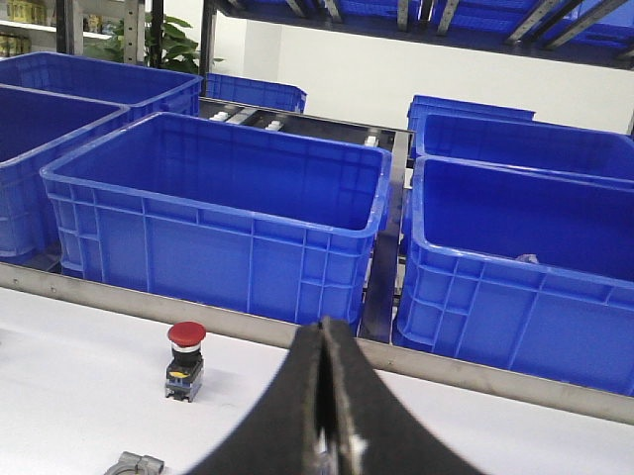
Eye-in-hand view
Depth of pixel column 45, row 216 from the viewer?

705 mm.

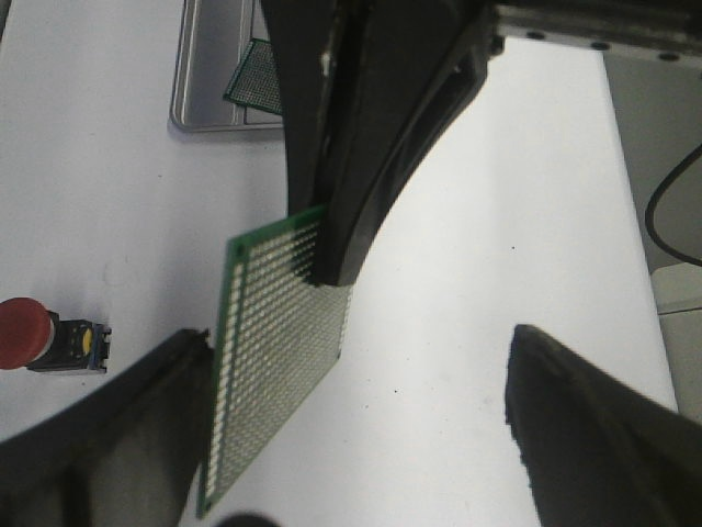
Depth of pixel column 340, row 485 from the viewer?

319 mm.

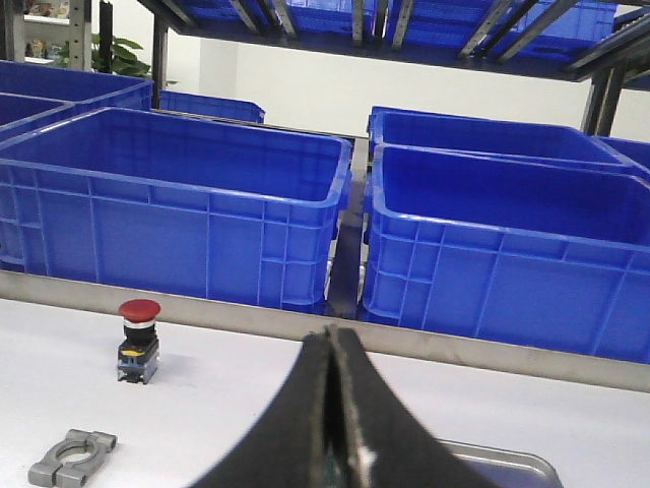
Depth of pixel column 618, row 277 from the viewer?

547 mm.

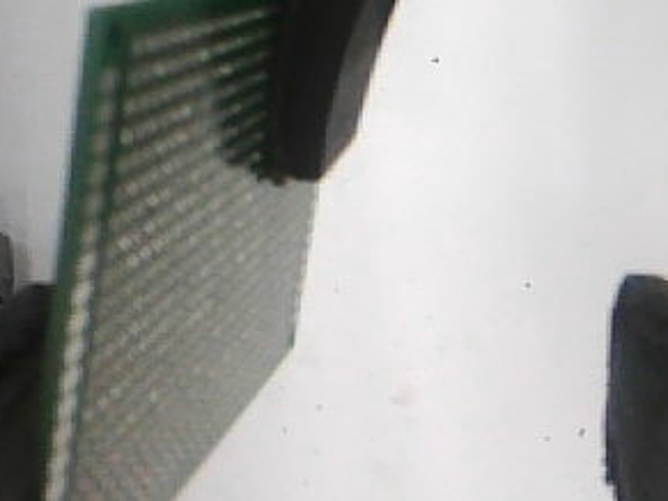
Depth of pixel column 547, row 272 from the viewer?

324 mm.

